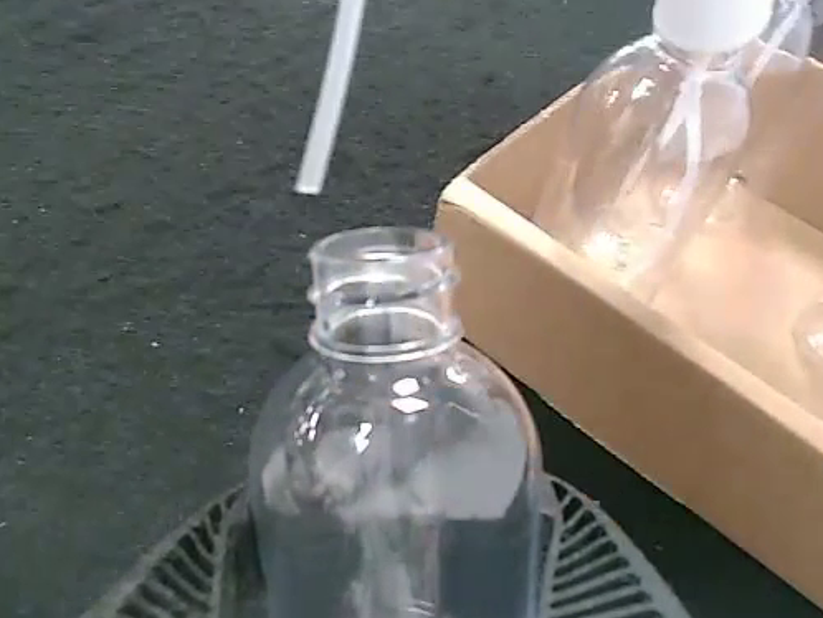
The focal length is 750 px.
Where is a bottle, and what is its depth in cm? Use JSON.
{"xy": [663, 111], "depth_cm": 16.9}
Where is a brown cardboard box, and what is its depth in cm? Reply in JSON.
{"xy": [688, 384], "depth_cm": 19.1}
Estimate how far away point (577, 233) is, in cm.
20.6
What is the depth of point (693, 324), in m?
0.245
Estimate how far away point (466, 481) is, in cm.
10.0
